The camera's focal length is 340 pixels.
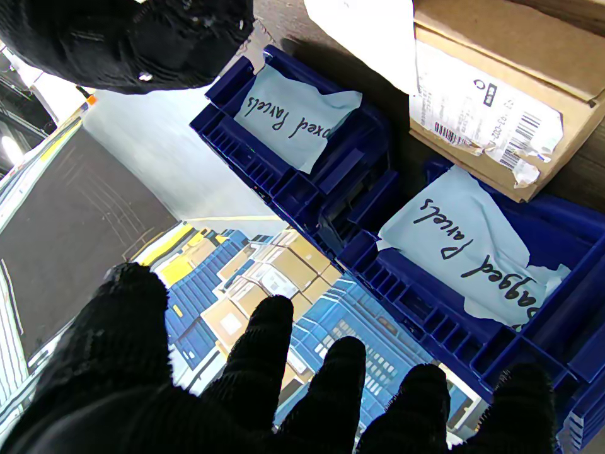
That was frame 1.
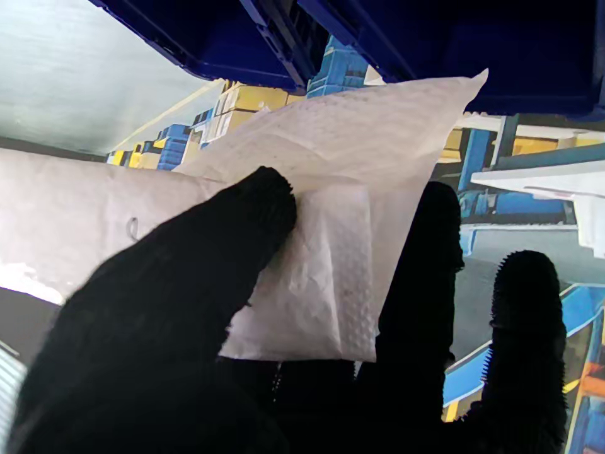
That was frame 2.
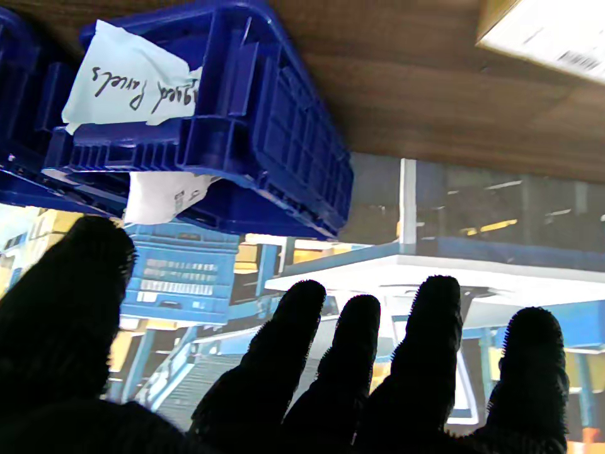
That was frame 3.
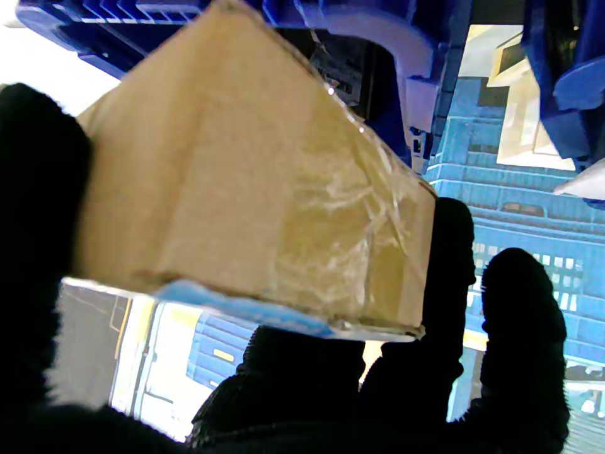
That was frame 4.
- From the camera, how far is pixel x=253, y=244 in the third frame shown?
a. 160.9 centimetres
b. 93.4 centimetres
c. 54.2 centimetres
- c. 54.2 centimetres
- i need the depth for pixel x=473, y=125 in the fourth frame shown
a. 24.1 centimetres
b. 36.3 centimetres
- b. 36.3 centimetres
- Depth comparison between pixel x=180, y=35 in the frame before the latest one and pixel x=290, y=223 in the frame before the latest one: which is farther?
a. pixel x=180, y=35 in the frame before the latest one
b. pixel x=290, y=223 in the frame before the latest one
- b. pixel x=290, y=223 in the frame before the latest one
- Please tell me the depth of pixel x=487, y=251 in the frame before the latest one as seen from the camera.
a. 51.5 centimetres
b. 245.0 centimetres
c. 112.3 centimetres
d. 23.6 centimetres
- a. 51.5 centimetres
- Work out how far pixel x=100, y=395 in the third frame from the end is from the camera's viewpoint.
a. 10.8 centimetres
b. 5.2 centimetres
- b. 5.2 centimetres
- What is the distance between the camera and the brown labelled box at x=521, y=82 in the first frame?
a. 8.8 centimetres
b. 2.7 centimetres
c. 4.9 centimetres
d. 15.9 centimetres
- d. 15.9 centimetres
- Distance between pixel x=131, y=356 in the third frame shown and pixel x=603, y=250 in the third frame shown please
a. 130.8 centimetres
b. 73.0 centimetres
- b. 73.0 centimetres
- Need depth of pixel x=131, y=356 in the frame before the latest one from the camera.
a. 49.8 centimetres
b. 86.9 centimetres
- a. 49.8 centimetres
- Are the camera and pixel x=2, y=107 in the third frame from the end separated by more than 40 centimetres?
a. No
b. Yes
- b. Yes
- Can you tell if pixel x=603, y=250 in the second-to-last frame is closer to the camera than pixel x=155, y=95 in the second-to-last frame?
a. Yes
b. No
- b. No
